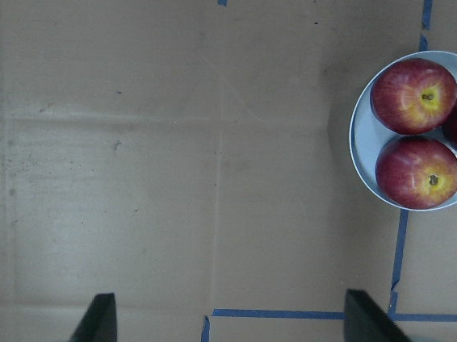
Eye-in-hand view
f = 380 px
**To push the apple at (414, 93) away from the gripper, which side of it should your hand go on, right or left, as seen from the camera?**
left

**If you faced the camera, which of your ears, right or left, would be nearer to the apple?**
left

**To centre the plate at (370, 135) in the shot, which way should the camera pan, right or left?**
right

